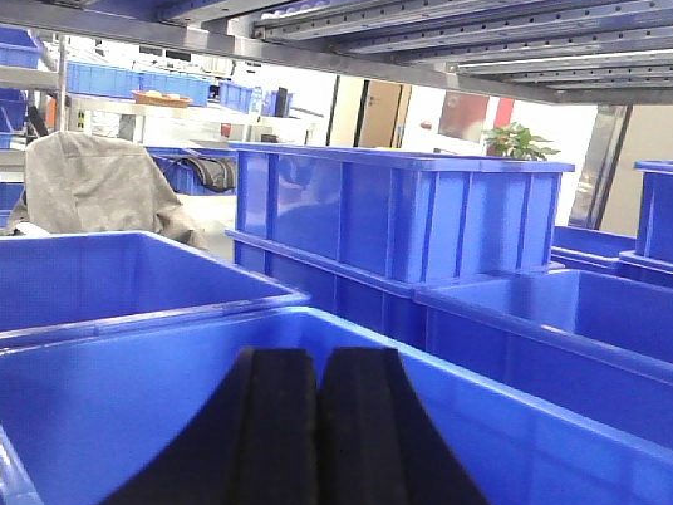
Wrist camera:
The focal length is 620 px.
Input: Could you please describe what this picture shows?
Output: A dark gripper points into a group of large blue plastic bins, with metal shelving overhead and a bright room with more blue containers in the background.
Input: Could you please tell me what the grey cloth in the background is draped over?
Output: It seems to be draped over the back of a chair, though what is beneath it is mostly hidden.
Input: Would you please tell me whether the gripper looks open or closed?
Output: The gripper looks closed, with its two dark fingers together.
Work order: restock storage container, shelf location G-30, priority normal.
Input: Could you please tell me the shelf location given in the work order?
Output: G-30
Input: What's the distance to the surface at 600,35 from the camera position (centimetres)? Roughly is fine. Write numbers in words.
Output: eighty-four centimetres
Input: How far is the surface at 58,300 from where the picture was taken (centimetres)? Roughly is fine. Write numbers in words.
Output: eighty-seven centimetres
